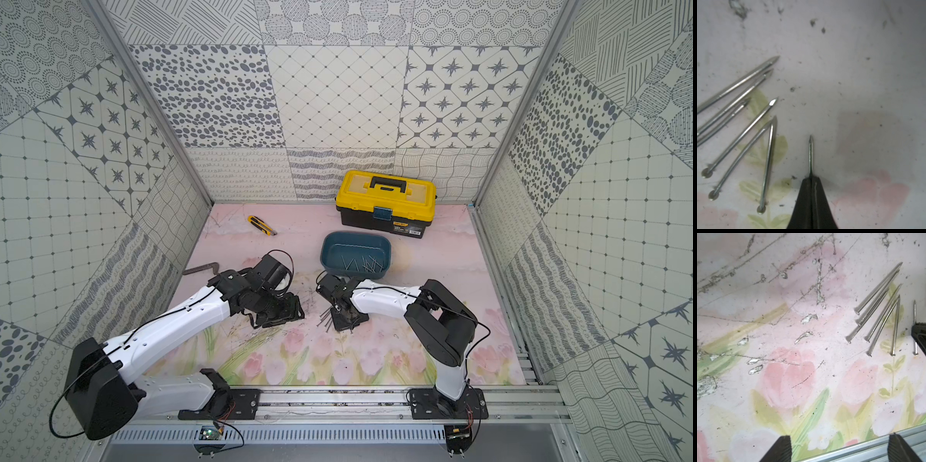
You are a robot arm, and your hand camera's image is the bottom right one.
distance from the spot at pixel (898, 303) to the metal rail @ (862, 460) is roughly 249 millimetres
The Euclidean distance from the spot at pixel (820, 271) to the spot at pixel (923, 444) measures 365 millimetres.
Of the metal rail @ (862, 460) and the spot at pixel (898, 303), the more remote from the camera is the metal rail @ (862, 460).
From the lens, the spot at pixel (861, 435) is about 259 millimetres away.
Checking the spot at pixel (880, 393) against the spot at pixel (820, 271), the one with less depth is the spot at pixel (820, 271).
